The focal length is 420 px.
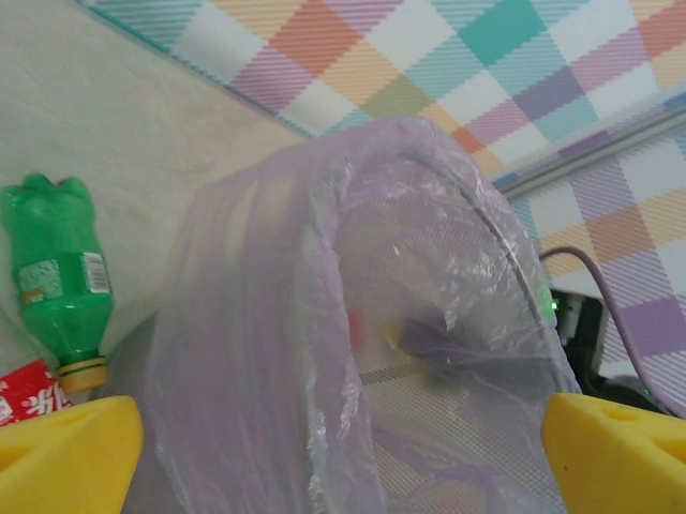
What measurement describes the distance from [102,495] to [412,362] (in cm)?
34.1

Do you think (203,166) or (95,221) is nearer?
(95,221)

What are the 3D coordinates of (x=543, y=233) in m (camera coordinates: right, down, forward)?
(0.424, -0.050, 0.856)

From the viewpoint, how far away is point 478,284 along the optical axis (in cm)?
34.4

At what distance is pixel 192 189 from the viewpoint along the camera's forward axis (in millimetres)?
472

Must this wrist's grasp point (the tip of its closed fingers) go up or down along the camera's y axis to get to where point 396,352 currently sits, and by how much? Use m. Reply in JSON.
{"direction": "down", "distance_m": 0.056}

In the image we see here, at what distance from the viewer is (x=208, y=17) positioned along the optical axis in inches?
19.60

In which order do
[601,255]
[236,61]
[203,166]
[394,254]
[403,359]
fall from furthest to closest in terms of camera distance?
[601,255] > [236,61] > [203,166] > [403,359] > [394,254]

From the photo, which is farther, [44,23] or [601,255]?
[601,255]

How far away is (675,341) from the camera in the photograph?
67.3 cm

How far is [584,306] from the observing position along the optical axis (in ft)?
1.335

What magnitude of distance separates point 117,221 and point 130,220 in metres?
0.013

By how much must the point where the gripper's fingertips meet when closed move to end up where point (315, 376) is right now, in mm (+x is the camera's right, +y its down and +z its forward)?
(-7, 0, 33)

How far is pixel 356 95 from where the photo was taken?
636 mm

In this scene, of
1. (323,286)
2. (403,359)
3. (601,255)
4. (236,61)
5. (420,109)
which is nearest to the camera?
(323,286)

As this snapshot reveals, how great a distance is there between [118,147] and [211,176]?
106mm

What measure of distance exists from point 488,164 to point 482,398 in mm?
603

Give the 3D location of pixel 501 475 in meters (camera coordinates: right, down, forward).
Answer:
(0.118, 0.156, 0.299)

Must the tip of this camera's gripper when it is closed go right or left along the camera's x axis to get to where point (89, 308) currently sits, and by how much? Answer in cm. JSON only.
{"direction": "left", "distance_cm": 18.3}

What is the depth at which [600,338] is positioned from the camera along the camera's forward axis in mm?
405

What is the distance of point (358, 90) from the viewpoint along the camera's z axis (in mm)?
627

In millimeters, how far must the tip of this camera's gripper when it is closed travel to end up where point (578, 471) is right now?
48

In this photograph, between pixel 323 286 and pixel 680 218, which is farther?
pixel 680 218

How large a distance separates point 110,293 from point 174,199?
153mm

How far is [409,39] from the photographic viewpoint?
552 millimetres

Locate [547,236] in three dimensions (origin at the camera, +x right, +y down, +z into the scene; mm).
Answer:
(428, -45, 852)

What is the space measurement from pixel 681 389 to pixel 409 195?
65.2 cm
